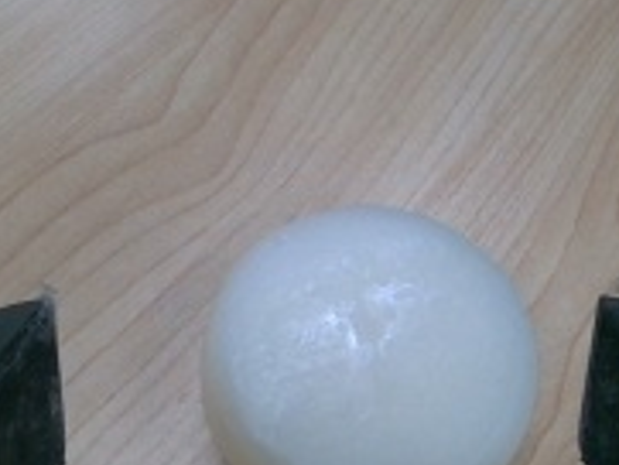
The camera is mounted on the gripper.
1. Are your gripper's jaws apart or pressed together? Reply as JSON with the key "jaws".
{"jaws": "apart"}
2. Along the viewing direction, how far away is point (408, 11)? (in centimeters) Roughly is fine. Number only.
23
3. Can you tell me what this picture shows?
A smooth, rounded, whitish object sits on a wood-grain surface, with a dark gripper jaw at each side of the view.
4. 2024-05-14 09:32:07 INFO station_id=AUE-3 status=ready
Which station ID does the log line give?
AUE-3
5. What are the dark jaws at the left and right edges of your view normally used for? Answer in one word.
Gripping
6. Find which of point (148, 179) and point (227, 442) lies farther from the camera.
point (148, 179)
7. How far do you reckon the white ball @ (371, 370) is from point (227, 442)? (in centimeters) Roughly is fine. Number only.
3
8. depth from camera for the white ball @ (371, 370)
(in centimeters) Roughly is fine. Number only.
13
